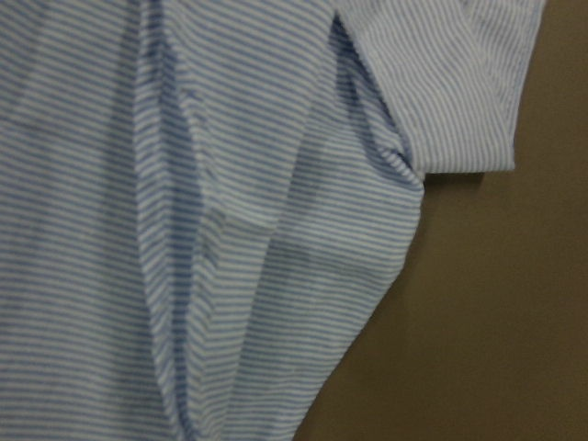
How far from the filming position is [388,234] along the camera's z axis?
0.16 m

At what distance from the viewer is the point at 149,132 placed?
0.13 metres

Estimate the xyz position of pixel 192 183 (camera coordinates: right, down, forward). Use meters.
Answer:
(-0.032, -0.011, 0.131)

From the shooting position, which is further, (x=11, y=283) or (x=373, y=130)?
(x=373, y=130)

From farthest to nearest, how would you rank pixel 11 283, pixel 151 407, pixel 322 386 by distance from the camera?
pixel 322 386 → pixel 151 407 → pixel 11 283

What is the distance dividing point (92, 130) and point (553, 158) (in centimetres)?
18.8

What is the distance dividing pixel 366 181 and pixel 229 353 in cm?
7.8

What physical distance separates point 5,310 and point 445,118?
0.16 metres

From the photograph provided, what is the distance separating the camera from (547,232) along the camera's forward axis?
192 mm

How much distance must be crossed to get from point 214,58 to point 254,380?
0.11 m

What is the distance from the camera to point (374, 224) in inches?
6.27

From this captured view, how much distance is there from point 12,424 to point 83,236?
5.6cm

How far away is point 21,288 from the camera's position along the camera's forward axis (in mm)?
119

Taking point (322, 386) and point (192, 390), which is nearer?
point (192, 390)

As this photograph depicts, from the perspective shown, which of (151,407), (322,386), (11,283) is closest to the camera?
(11,283)

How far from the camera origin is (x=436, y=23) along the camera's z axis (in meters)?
0.16

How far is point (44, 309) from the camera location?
12.1 centimetres

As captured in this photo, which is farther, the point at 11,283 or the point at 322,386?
the point at 322,386

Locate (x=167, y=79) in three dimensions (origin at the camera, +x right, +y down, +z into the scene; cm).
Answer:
(-3.8, -4.2, 12.7)

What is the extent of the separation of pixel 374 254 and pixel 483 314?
64mm

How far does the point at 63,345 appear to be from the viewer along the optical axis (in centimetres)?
12.4

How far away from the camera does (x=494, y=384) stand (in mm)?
189

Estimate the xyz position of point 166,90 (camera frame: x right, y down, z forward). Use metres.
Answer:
(-0.039, -0.039, 0.128)
